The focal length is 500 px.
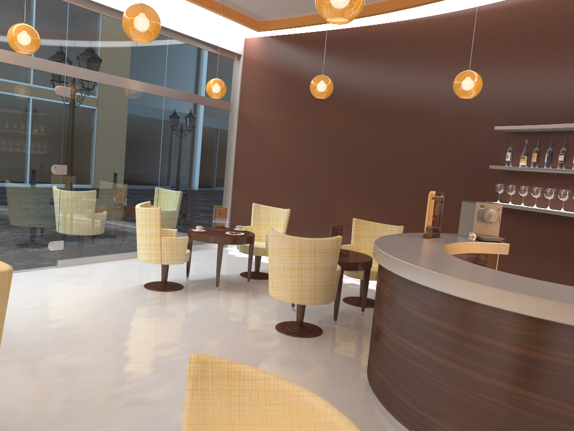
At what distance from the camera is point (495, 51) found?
19.7 ft

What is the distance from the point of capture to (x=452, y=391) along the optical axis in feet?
9.08

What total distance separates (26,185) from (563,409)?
237 inches

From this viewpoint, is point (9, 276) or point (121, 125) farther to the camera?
point (121, 125)

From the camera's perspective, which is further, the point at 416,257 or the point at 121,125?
the point at 121,125

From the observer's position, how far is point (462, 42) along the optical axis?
6.38m

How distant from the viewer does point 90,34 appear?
21.5 feet

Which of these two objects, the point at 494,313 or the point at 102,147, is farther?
the point at 102,147

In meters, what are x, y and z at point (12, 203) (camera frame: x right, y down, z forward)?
(-3.32, -0.14, 6.01)

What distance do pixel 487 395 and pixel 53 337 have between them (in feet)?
11.3

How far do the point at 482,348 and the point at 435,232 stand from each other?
6.33ft

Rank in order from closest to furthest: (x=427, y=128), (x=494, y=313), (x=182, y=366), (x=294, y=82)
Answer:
1. (x=494, y=313)
2. (x=182, y=366)
3. (x=427, y=128)
4. (x=294, y=82)

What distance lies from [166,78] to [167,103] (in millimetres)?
372

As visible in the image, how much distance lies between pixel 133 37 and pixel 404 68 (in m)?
4.30

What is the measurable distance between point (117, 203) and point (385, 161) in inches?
156

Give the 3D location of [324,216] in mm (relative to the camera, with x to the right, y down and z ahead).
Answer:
(601, 23, 8016)

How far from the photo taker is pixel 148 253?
5781 millimetres

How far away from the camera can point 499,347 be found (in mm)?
2569

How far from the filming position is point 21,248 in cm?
617

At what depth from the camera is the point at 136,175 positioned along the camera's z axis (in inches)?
294

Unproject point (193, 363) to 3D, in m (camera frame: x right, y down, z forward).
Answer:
(-0.29, 0.45, 1.52)

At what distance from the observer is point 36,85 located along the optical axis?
19.9 ft

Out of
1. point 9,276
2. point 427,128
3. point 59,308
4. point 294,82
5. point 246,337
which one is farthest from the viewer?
point 294,82
